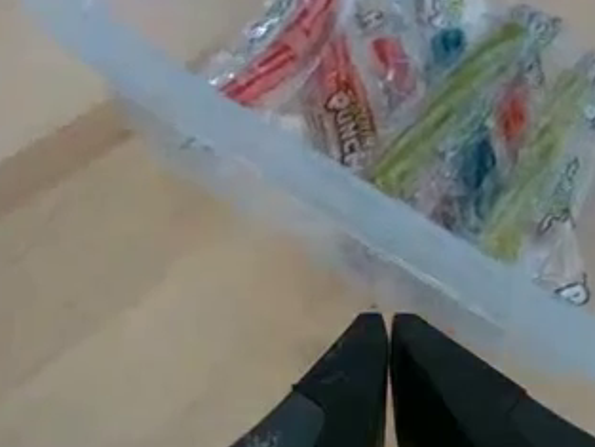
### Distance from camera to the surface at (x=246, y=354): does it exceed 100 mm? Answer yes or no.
Yes.

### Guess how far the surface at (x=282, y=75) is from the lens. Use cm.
20.8 cm.

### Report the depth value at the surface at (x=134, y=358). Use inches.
6.5 in.

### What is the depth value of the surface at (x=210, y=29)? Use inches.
8.7 in.

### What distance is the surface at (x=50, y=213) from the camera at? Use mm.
180 mm.

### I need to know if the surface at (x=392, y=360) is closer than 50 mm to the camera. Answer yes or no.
No.

